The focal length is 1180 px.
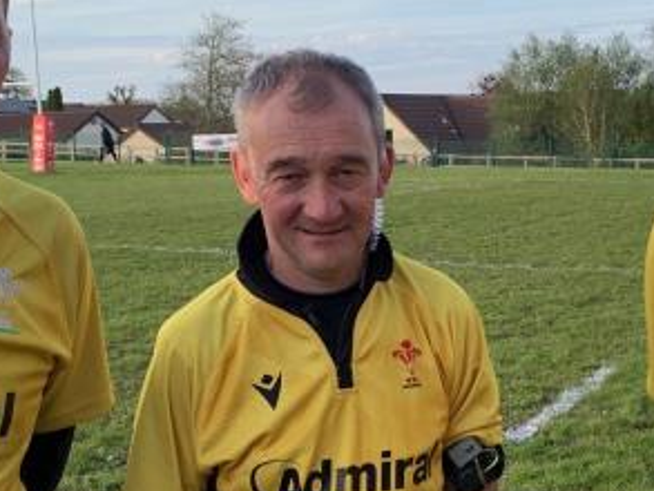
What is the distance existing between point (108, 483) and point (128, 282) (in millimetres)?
6675

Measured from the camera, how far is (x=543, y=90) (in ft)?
201

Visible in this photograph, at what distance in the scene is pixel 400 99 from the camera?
7724cm

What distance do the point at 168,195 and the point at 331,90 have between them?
23893mm

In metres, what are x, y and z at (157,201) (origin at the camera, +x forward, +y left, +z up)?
(23.77, 3.34, 0.85)

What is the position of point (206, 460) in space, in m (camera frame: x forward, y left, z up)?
(2.35, 0.24, -0.43)

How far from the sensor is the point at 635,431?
259 inches

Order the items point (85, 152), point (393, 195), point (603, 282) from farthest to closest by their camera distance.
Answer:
point (85, 152), point (393, 195), point (603, 282)

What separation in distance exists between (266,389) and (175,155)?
61.0 m

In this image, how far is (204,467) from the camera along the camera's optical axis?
7.75 feet

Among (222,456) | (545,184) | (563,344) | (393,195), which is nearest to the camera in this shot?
(222,456)

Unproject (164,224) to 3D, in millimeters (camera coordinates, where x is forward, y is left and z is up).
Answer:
(18795, 2542, 321)

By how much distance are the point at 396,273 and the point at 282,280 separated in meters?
0.26

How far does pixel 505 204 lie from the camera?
22681 millimetres

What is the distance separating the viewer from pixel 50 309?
2.42 metres

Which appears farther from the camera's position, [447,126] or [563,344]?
[447,126]

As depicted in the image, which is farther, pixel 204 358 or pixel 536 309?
pixel 536 309

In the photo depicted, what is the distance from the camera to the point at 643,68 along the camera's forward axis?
61052mm

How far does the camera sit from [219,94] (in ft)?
232

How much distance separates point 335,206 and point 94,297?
0.64 meters

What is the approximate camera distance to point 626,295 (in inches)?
443

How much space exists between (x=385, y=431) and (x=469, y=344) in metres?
0.30

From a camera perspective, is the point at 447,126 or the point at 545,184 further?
the point at 447,126
